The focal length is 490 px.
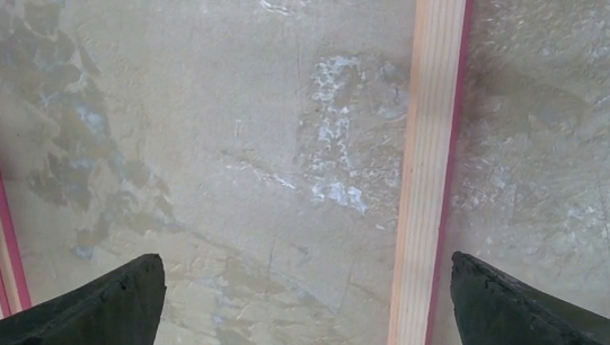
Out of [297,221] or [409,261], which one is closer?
[409,261]

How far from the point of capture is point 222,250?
0.29 meters

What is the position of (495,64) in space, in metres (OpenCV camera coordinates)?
(0.076, -0.043, 0.194)

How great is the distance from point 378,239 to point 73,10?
0.21 m

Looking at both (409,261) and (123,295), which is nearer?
(123,295)

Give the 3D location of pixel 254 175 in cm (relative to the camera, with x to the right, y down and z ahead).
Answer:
(-2.7, 0.2, 26.0)

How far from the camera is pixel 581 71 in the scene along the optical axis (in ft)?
0.60

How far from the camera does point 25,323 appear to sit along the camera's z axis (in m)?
0.09

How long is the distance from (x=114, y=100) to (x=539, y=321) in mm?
257

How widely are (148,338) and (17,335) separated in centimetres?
5.4

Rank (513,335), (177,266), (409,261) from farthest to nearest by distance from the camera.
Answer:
(177,266), (409,261), (513,335)

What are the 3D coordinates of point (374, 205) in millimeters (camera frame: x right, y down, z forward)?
(34, 16, 236)

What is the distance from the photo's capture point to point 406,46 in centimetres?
20.6

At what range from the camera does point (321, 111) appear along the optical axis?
0.759 ft

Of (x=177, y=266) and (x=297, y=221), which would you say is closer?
(x=297, y=221)

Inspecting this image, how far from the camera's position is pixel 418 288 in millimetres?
232

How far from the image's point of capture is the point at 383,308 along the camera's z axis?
25.2cm

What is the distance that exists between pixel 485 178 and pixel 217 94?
0.14m

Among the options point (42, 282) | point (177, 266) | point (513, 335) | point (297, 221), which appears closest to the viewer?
point (513, 335)

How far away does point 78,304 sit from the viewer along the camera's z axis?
0.10 metres

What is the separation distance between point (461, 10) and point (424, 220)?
0.292 feet

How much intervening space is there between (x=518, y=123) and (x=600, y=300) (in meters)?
0.09

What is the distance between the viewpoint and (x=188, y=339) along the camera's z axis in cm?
32.5
